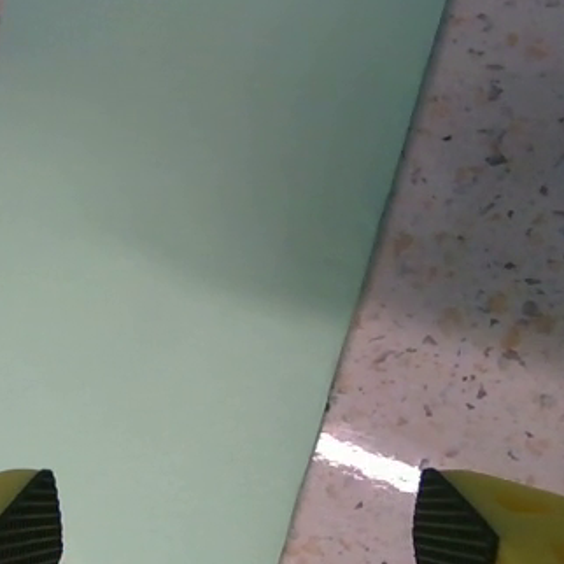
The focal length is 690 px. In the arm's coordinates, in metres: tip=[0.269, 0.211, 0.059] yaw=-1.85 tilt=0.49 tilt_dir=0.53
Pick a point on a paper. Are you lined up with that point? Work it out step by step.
Paper: at (239, 549)
Going straight down, the gripper lands at: (327, 386)
Error right in the picture ≈ -0.021 m
Error up in the picture ≈ -0.040 m
Picture right, in the arm's axes = (cos(yaw), sin(yaw)) = (cos(-1.85), sin(-1.85)) = (-0.276, -0.961)
Picture up, in the arm's axes = (-sin(yaw), cos(yaw)) = (0.961, -0.276)
Move = error right × picture right + error up × picture up = -0.021 × (-0.276, -0.961) + (-0.040) × (0.961, -0.276) = (-0.033, 0.031) m
New position = tip + move = (0.269, 0.211) + (-0.033, 0.031) = (0.236, 0.242) m
Distance to move = √((-0.033)² + 0.031²) = 0.045 m
Lined up (within 0.02 m)? 0.045 ≥ 0.02, so no
